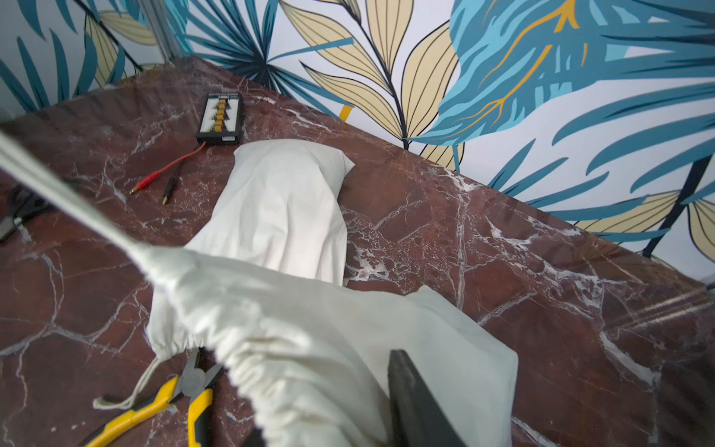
lateral offset of the drawstring @ (100,404) from the gripper fingers? Answer in a sentence.
Measured sideways from the fingers, the position of the drawstring @ (100,404) is 227 mm left.
how far up or down should you move the gripper, in its own frame, to line up on the drawstring @ (100,404)? Answer in a sentence.
On the wrist cam picture, the drawstring @ (100,404) is away from where the fingers aim, vertically, by 152 mm down.
Still short of the drawstring @ (100,404) after the jaws advance 150 mm straight ahead?
No
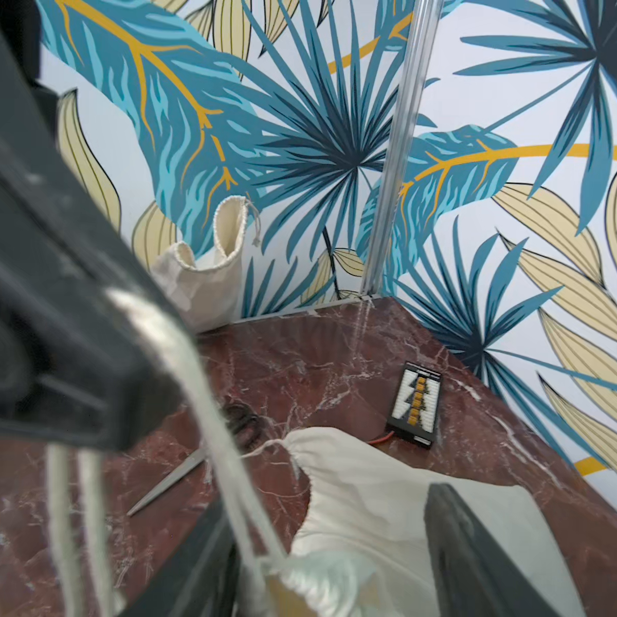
lateral offset of the bag @ (201,290) from the gripper fingers? Answer in a sentence.
Measured sideways from the fingers, the position of the bag @ (201,290) is 164 mm left.
Still short of the bag @ (201,290) after the jaws advance 100 mm straight ahead?
Yes
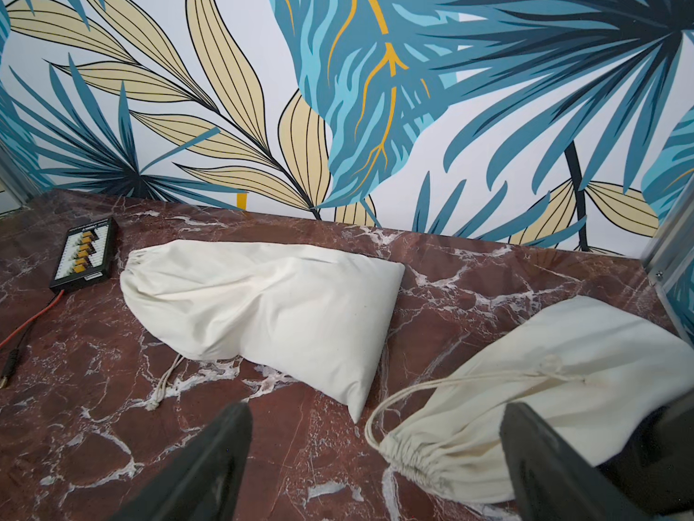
lateral offset of the drawstring @ (157,398) from the gripper fingers? Answer in a sentence.
Measured sideways from the fingers, the position of the drawstring @ (157,398) is 239 mm left.
Still short of the drawstring @ (157,398) after the jaws advance 100 mm straight ahead?
Yes
